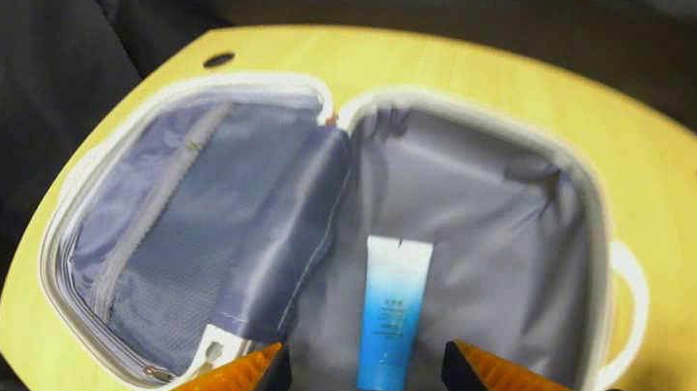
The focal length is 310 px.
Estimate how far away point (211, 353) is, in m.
0.135
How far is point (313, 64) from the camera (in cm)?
35.1
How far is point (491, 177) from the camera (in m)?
0.258
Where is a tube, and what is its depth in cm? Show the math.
Location: (399, 256)
Edge pixels: (363, 312), (419, 318)
Apparent span = √((419 − 363)² + (318 − 312)²) = 56 px
True span ≈ 3.8 cm
Depth = focal length × true span / apparent span = 310 × 3.8 / 56 = 21.0 cm
